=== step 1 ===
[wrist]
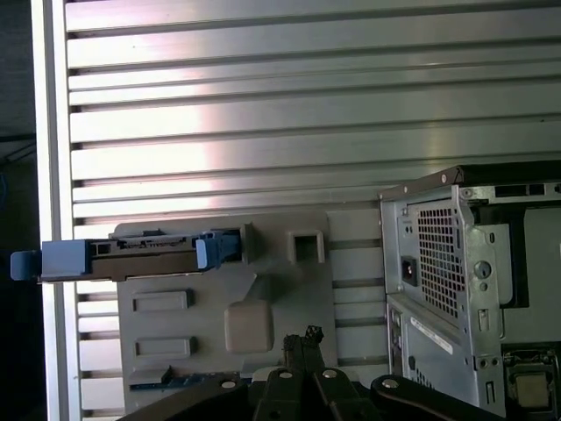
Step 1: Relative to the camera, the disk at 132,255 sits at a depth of 204 millimetres.
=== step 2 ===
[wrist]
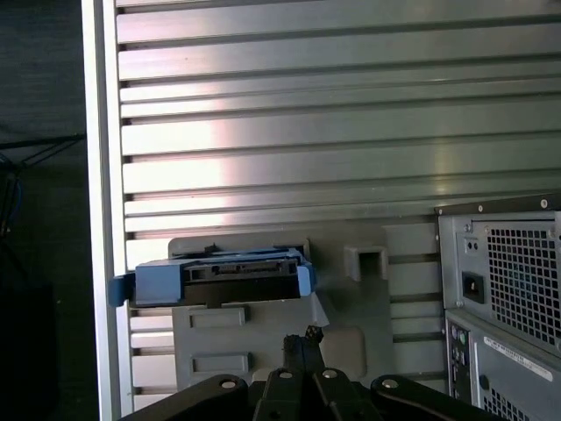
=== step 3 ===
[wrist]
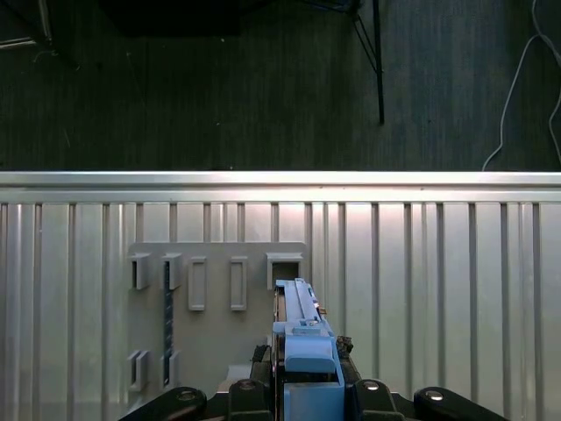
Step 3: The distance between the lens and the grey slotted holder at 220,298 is 396 millimetres.
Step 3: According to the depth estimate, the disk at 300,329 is 141 millimetres from the camera.
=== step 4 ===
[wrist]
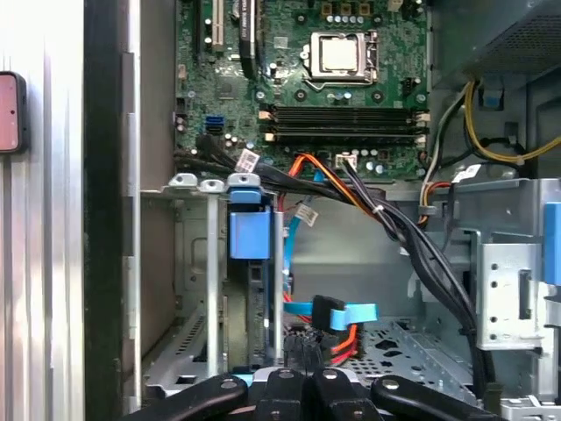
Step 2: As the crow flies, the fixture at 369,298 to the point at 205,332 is 166 millimetres.
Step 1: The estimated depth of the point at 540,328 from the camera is 195 millimetres.
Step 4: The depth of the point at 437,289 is 234 millimetres.
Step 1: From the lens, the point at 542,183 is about 187 millimetres away.
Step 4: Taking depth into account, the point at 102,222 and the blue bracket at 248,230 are 76 millimetres apart.
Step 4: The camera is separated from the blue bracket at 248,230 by 197 millimetres.
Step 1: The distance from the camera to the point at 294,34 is 359 millimetres.
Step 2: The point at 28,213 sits 1198 millimetres from the camera.
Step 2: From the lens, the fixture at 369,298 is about 346 millimetres away.
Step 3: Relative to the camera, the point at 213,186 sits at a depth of 410 millimetres.
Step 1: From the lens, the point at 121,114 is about 362 millimetres away.
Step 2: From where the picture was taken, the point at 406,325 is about 350 millimetres away.
